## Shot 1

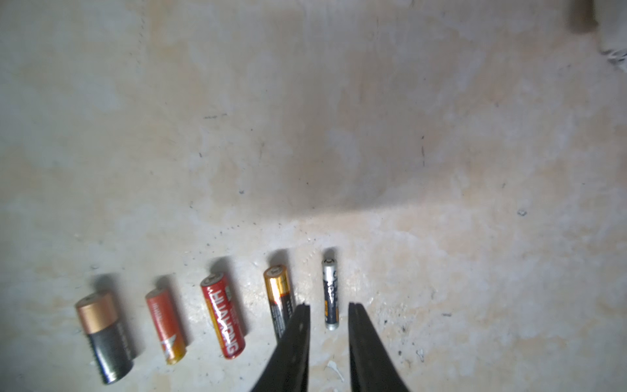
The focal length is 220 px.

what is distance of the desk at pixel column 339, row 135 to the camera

Roughly 13.0 cm

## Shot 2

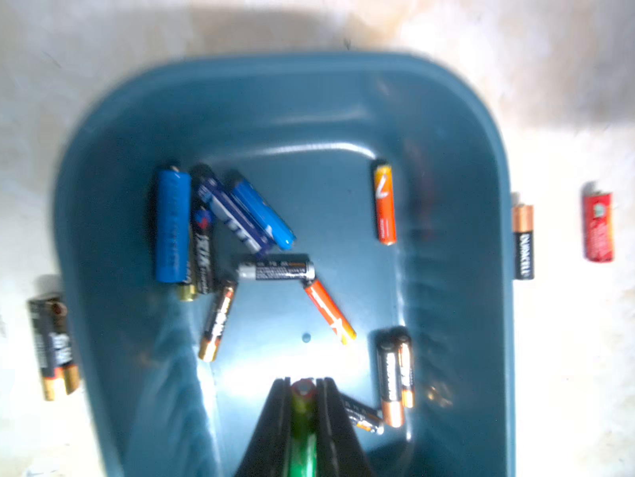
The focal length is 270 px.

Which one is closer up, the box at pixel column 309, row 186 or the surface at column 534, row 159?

The box at pixel column 309, row 186

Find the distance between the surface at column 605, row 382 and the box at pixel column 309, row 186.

Roughly 29.0 cm

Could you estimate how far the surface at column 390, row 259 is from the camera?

Roughly 17.3 cm

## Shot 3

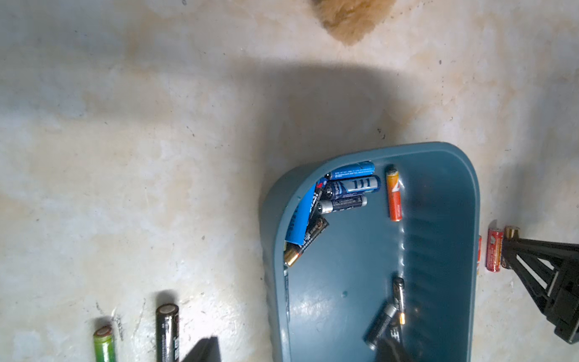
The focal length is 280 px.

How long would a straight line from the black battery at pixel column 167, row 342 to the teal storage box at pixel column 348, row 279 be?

Roughly 14.4 cm

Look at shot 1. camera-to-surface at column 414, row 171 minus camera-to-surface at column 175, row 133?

Roughly 2.1 cm

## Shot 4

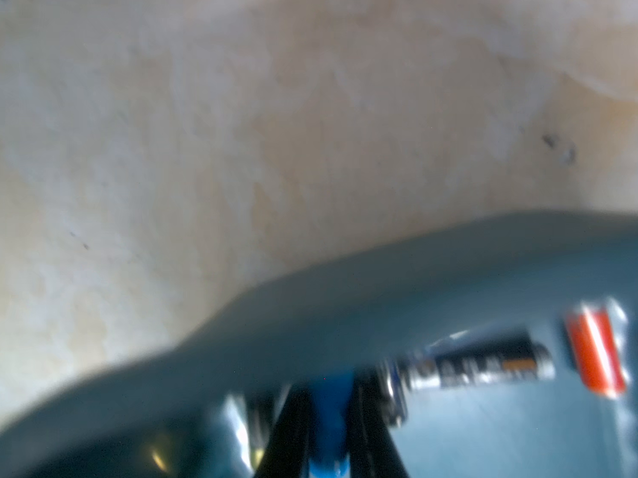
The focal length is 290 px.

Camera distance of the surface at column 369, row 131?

Roughly 8.4 cm

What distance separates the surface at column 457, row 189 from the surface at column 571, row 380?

Roughly 7.1 cm

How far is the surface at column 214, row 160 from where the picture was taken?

Roughly 9.1 cm

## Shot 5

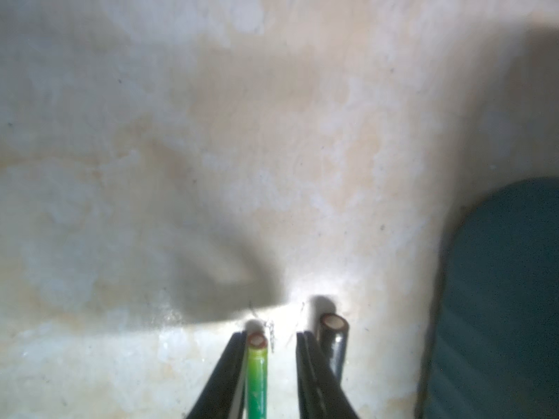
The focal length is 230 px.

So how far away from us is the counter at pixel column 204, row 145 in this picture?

Roughly 9.1 cm

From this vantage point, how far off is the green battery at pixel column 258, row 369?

Roughly 10.3 cm

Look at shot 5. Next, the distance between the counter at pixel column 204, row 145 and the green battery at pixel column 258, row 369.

Roughly 9.2 cm

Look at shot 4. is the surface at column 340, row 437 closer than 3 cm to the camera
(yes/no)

No

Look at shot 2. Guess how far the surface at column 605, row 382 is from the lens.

Roughly 22.7 cm

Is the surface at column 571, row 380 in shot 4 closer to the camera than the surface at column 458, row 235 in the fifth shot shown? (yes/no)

Yes

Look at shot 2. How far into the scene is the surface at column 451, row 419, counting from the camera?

Roughly 15.7 cm

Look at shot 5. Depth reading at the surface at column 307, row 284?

Roughly 11.0 cm

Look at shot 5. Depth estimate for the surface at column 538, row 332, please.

Roughly 7.4 cm

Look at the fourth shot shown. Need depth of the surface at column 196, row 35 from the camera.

Roughly 8.5 cm

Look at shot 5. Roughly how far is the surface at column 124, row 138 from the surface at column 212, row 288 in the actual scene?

Roughly 6.5 cm

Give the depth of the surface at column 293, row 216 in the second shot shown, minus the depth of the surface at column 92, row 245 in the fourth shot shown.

5.5 cm

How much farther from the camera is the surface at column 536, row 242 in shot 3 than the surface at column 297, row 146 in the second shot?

12.5 cm

